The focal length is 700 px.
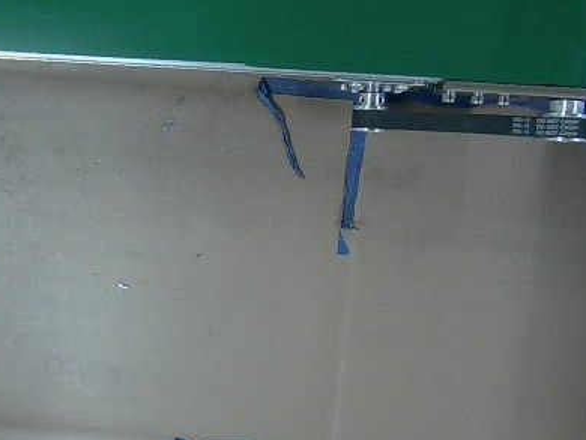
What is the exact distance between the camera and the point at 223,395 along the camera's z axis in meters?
0.456

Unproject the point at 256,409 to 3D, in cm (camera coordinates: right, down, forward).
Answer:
(-2.4, 12.5, 45.7)

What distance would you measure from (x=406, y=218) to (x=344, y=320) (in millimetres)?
77

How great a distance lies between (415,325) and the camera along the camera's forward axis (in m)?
0.452

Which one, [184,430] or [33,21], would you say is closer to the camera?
[33,21]

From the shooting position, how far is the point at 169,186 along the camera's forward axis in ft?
1.448

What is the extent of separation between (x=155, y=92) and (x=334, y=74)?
128 millimetres

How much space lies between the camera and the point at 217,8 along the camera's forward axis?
36.1 centimetres

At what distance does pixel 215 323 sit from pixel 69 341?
97mm

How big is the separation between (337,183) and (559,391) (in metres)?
0.199

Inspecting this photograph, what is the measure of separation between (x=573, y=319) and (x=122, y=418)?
0.301 m

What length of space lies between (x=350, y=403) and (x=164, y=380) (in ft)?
0.406

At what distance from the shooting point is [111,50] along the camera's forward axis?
1.188 feet

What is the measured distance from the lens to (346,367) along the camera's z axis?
1.491 feet

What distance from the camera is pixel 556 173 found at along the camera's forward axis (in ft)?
1.448

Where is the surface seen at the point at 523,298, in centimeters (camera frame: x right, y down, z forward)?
(14.7, 5.0, 45.0)

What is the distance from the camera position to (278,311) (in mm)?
450

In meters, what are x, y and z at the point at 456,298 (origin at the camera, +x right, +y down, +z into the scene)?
(0.104, 0.050, 0.450)

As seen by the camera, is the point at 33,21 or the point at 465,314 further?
the point at 465,314

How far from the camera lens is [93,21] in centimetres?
36.1

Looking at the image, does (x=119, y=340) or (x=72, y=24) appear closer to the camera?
(x=72, y=24)
